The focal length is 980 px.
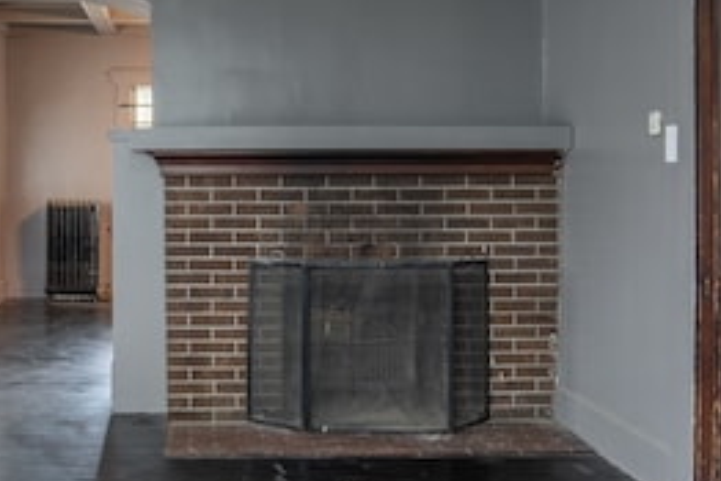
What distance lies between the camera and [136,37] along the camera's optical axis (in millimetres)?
10112

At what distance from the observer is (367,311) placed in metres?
4.88

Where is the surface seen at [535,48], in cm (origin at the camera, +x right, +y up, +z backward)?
(86, 99, -522)

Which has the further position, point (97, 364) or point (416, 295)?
point (97, 364)

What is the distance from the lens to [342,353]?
4.86m

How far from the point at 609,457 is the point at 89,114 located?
7166mm

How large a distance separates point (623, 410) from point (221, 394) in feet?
6.02

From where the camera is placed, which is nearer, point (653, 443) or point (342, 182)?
point (653, 443)

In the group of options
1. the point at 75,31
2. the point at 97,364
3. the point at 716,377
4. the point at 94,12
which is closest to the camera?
the point at 716,377

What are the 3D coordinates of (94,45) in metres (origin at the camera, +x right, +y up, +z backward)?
(-2.82, 2.09, -10.09)

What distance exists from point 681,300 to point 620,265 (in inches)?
20.9

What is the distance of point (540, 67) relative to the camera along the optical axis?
5.23 metres

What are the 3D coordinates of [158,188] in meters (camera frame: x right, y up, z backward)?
(-1.03, 0.27, -4.90)

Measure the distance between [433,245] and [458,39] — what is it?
3.51 feet

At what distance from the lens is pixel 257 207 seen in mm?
4853

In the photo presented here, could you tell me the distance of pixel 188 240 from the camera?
190 inches

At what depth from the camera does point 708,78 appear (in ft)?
12.3

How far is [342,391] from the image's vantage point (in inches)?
191

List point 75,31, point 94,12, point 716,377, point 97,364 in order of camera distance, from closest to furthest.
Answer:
point 716,377 < point 97,364 < point 94,12 < point 75,31

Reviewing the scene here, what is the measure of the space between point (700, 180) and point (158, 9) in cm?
264

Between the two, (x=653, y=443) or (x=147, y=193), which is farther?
(x=147, y=193)

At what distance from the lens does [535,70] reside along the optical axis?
5.23m

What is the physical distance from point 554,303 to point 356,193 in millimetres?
1117
